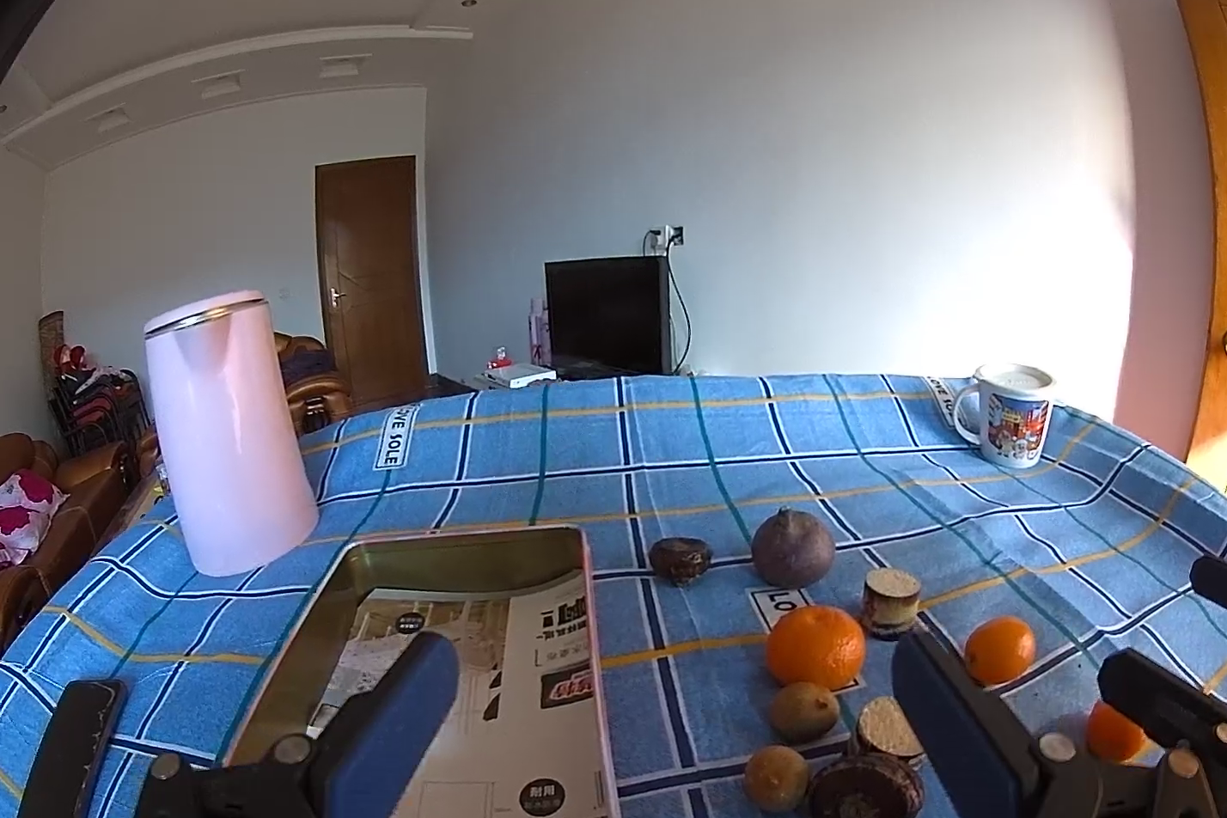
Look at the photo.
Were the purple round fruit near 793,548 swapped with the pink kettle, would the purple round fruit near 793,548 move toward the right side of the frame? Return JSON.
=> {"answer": "no"}
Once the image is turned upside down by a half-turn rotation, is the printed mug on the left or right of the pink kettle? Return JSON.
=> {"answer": "left"}
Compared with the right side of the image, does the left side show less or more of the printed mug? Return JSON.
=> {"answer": "less"}
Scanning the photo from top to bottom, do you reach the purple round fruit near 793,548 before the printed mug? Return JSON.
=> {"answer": "no"}
